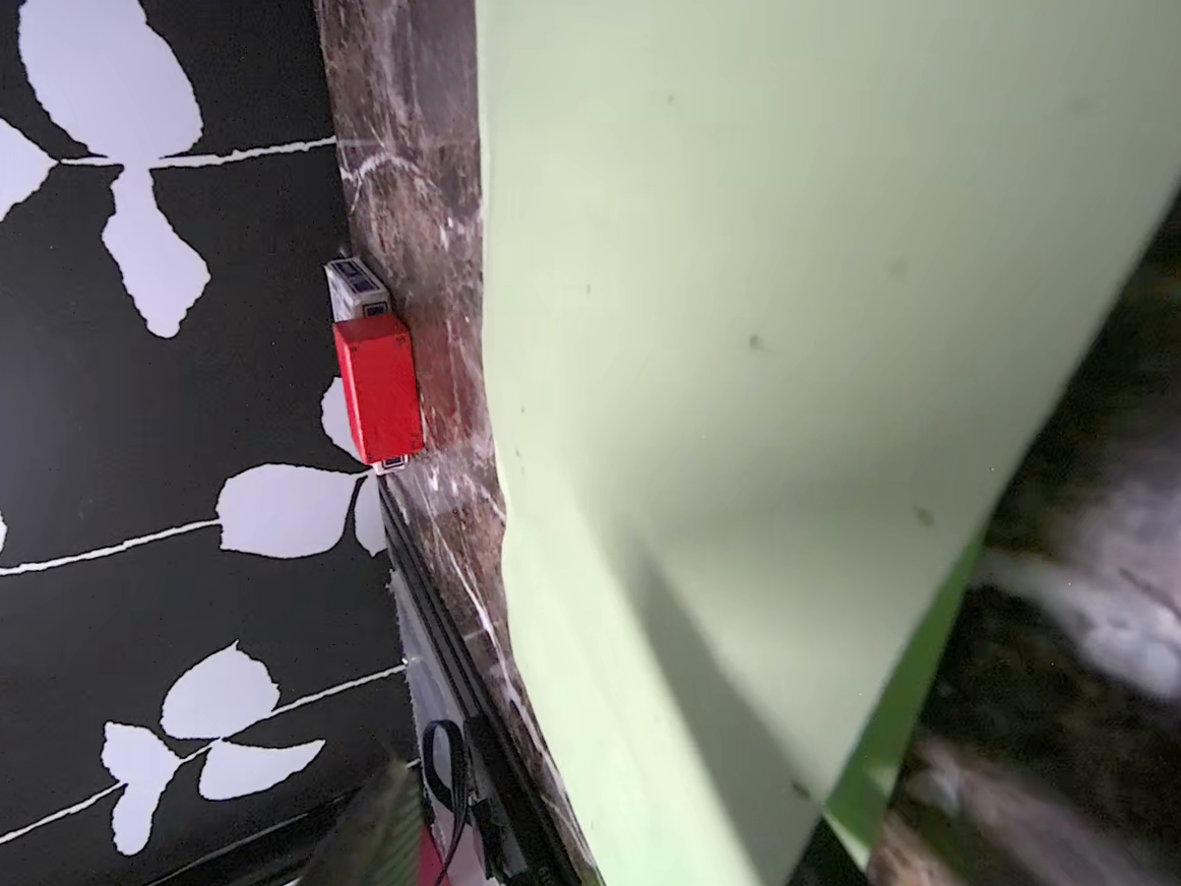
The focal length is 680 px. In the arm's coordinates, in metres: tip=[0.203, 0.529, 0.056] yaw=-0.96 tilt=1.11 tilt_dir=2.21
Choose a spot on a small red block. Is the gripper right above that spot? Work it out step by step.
Small red block: at (373, 341)
Where the gripper would land: (792, 678)
Gap right in the picture: about -0.229 m
Gap up in the picture: about -0.034 m, after correcting for the viewing angle (in raw pixels, the point is above the landing spot)
Picture right, in the arm's axes = (cos(yaw), sin(yaw)) = (cos(-0.96), sin(-0.96)) = (0.574, -0.819)
Picture up, in the arm's axes = (-sin(yaw), cos(yaw)) = (0.819, 0.574)
Move = gap right * picture right + gap up * picture up = -0.229 * (0.574, -0.819) + (-0.034) * (0.819, 0.574) = (-0.159, 0.168) m
New position = tip + move = (0.203, 0.529) + (-0.159, 0.168) = (0.044, 0.697) m
Distance to move = sqrt((-0.159)^2 + 0.168^2) = 0.231 m
Lined up (within 0.02 m)? 0.231 >= 0.02, so no
